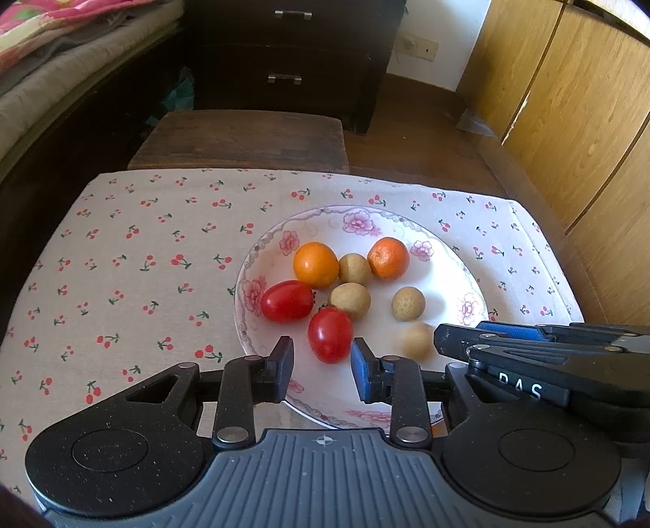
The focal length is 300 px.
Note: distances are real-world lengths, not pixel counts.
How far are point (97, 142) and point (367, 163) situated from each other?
670mm

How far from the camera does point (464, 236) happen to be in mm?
308

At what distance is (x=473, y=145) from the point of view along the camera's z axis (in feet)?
3.329

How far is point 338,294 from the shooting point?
0.686 ft

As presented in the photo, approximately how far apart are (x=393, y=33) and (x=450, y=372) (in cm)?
86.1

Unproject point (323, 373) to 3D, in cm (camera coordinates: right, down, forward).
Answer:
(0.0, 6.5, 19.4)

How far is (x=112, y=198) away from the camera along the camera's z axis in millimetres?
265

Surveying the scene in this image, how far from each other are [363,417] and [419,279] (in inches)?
5.14

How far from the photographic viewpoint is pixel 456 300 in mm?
231

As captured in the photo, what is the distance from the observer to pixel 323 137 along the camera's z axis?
1.252ft

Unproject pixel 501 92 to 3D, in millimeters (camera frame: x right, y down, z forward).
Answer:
(625, -640, 791)

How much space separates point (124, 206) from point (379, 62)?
2.488 ft

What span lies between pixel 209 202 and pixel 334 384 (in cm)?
20.8

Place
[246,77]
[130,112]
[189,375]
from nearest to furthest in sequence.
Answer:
[189,375]
[130,112]
[246,77]

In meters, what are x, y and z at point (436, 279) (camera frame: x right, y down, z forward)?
(0.095, 0.004, 0.247)

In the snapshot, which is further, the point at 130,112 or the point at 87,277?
the point at 130,112

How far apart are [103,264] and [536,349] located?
304mm

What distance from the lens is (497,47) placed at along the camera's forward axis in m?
0.740

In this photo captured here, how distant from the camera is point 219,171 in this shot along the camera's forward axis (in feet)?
1.006

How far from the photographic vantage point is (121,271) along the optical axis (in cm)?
21.7

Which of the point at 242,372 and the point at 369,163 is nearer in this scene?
the point at 242,372

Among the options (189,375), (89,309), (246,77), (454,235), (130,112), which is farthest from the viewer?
(246,77)

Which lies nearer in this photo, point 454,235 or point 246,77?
point 454,235
